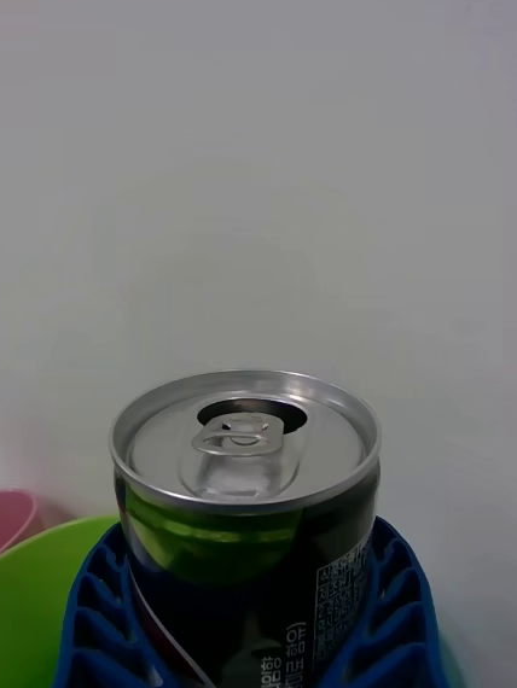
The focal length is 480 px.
How far into the scene is the surface at (296, 97), counting from the camera? (in millimeters) Answer in JSON.
Answer: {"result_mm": 219}
400 mm — is the surface at (348, 319) closer than that to the camera? Answer in JSON.
Answer: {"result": true}
How much distance separates the camera from the surface at (455, 517)? (in millimeters) Answer in JSON.
Answer: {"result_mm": 235}
Can you tell me whether the surface at (443, 41) or the surface at (232, 19) is closer to the camera? Answer in JSON.
Answer: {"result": "surface at (443, 41)"}
What's the depth of the surface at (325, 58) in this frame? (in millimeters) Answer in JSON.
Answer: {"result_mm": 209}
What depth would a depth sensor at the camera report for the surface at (140, 123)? (in millimeters) Answer in JSON.
Answer: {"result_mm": 268}
Estimate the distance that separates the surface at (348, 319) and the surface at (140, 123). (in millimeters) Answer in JSON.
Answer: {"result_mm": 160}
